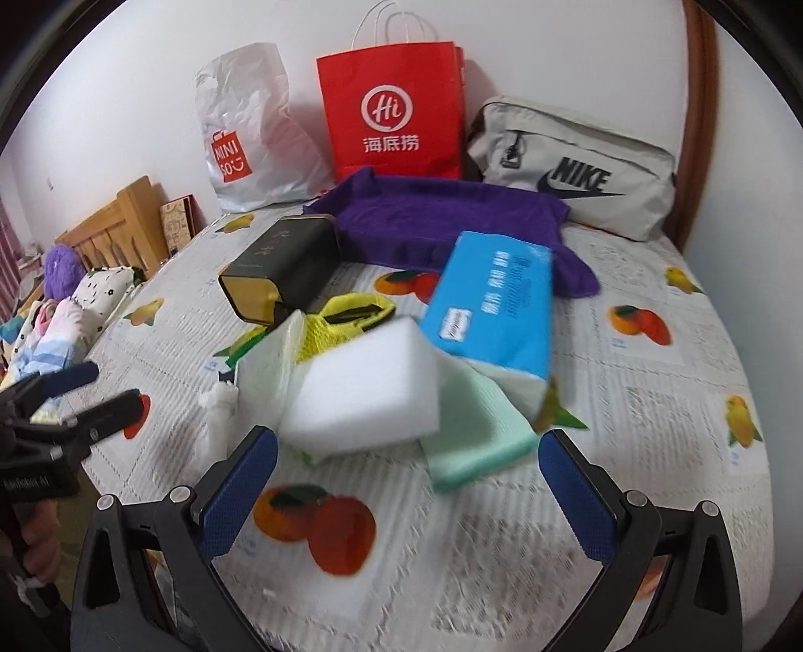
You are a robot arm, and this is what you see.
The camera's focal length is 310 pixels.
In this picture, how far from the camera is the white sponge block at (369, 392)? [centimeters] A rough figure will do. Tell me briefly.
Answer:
13 cm or so.
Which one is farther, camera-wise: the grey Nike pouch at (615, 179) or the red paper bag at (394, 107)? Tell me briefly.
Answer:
Probably the red paper bag.
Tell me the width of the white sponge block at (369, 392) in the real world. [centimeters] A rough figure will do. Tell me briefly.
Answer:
Maybe 5 cm.
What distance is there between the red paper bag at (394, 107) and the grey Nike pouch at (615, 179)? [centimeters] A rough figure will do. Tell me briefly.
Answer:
About 36 cm, straight-line.
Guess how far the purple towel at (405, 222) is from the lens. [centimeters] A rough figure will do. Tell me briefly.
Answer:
The purple towel at (405, 222) sits about 40 cm away.
